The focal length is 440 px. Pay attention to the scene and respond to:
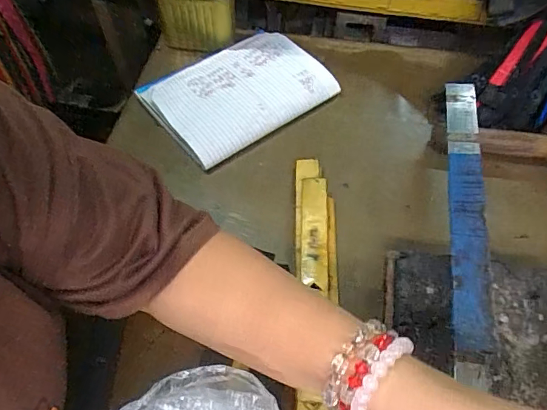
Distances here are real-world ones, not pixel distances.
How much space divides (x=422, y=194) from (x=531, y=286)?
0.469 feet

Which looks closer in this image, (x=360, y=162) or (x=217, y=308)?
(x=217, y=308)

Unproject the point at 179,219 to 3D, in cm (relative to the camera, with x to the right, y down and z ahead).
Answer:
(-6.9, 1.0, 32.4)

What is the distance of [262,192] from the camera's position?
0.476 meters

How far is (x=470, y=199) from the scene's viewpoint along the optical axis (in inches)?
14.87

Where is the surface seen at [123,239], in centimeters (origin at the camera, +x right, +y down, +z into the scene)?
(-10.2, 2.3, 30.0)

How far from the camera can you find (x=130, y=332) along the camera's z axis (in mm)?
396

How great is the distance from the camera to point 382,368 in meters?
0.231

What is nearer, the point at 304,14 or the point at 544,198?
the point at 544,198

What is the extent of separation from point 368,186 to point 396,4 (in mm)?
288

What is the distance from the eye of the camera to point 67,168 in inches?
10.77

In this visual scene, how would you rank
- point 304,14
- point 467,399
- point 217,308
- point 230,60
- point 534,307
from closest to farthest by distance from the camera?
point 467,399, point 217,308, point 534,307, point 230,60, point 304,14

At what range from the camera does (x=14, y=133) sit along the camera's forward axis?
0.808 feet

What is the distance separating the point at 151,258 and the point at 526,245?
1.154ft

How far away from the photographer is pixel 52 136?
0.274 meters

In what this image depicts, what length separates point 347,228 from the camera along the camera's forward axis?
44.8 centimetres

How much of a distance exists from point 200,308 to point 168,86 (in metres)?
0.316

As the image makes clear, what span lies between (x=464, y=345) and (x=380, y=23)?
506 mm

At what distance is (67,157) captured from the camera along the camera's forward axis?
27.4 centimetres

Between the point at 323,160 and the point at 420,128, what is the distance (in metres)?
0.126

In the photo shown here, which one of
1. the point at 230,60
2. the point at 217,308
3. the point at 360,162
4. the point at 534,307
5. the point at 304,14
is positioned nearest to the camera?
the point at 217,308

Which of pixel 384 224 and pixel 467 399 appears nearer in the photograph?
pixel 467 399

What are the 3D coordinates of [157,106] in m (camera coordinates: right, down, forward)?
(-0.138, -0.117, 0.522)
